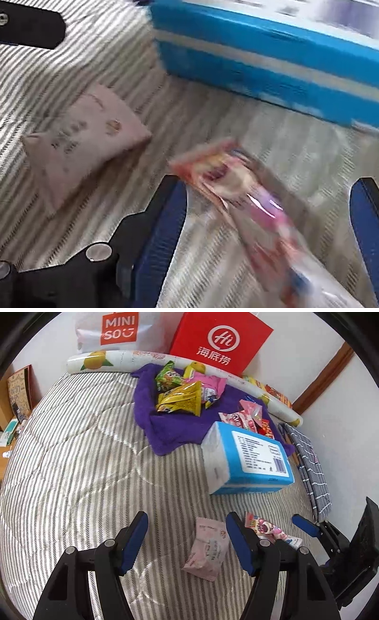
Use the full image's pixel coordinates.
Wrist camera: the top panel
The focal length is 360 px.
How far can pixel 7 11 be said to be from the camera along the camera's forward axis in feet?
0.447

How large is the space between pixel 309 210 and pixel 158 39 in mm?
131

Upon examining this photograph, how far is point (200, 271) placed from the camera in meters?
0.166

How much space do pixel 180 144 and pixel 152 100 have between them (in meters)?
0.039

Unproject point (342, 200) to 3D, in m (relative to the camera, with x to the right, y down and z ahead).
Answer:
(0.076, 0.025, 0.169)

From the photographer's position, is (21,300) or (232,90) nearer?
(21,300)

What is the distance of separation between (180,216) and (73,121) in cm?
11.8

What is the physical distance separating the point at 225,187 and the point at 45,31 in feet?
0.374

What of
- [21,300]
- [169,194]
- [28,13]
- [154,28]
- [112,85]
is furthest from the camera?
[112,85]

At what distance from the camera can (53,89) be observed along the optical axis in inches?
9.64

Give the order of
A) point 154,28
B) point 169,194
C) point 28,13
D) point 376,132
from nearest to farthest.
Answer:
point 169,194, point 28,13, point 376,132, point 154,28

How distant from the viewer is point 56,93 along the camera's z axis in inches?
9.57

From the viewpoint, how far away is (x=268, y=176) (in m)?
0.184

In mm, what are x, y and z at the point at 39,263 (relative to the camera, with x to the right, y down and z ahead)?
(-85, 63, 181)

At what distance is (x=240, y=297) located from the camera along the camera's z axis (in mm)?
156

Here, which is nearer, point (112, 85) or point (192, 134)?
point (192, 134)

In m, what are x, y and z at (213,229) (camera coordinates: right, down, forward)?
(0.011, 0.038, 0.175)

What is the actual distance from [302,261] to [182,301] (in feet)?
0.208

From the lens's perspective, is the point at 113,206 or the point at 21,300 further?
the point at 113,206

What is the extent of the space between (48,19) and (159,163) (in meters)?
0.097

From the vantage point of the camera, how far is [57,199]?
197 mm

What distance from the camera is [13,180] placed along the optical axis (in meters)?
0.213

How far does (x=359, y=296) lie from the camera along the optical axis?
143 mm
